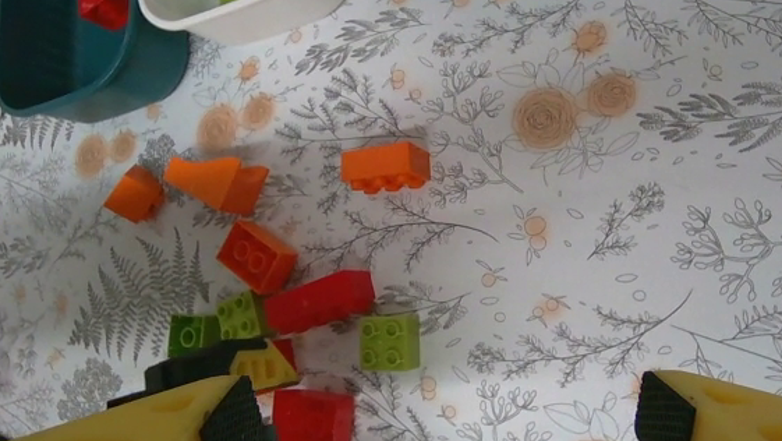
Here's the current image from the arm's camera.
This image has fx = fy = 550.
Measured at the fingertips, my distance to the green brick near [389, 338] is 238 mm.
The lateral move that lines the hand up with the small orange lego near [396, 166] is 26 mm to the left.
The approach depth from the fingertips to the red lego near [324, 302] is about 203 mm.
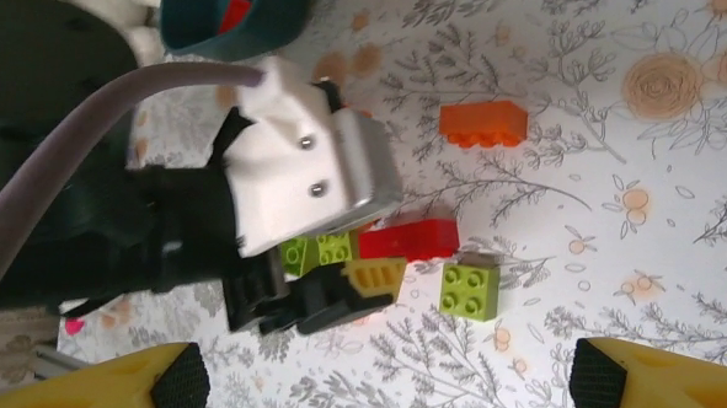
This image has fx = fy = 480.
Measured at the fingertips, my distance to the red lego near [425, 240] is 219 mm.
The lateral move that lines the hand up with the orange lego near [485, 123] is 63 mm to the right.
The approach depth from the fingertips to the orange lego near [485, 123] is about 212 mm.
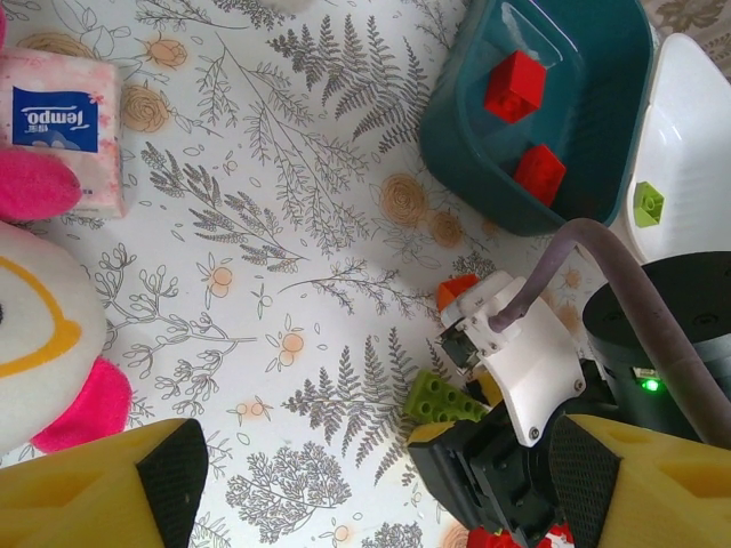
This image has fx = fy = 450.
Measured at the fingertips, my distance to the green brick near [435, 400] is 219 mm.
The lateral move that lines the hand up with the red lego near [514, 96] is 110 mm to the right.
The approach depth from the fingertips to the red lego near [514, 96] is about 302 mm.
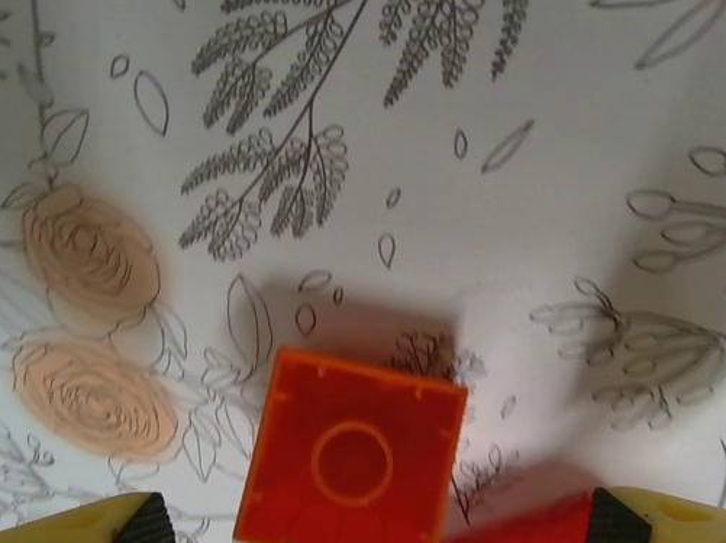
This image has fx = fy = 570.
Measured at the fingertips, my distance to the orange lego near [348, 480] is 8 mm.
